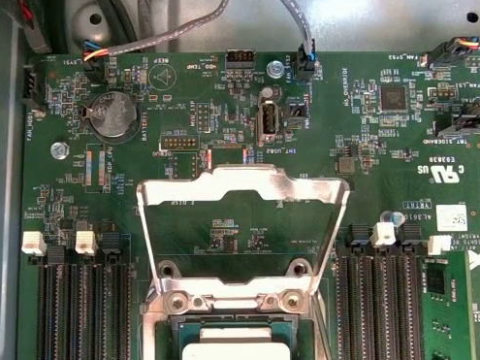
Please estimate how far the green board located at (197, 104) lies from the white sticker located at (451, 215). Answer in millimeters.
About 120 mm.

Find the true width of the white sticker located at (451, 215). Answer in millimeters.
About 13 mm.

Guess how far the white sticker located at (451, 215) is from the lens. Answer in millimeters.
About 163 mm.

